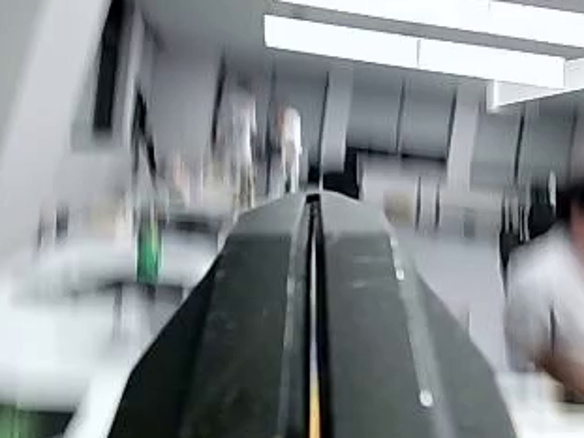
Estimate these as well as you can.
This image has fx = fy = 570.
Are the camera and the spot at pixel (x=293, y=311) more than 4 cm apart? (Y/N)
Y
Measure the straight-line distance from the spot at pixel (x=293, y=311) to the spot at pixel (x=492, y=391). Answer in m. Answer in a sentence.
The 3D distance between the spot at pixel (x=293, y=311) and the spot at pixel (x=492, y=391) comes to 0.023 m.
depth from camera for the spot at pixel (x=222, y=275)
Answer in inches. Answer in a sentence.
The distance from the camera to the spot at pixel (x=222, y=275) is 2.8 in.
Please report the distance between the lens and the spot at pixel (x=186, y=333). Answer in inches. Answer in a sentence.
Looking through the camera, the spot at pixel (x=186, y=333) is about 2.6 in away.
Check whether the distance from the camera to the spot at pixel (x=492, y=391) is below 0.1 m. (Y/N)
Y
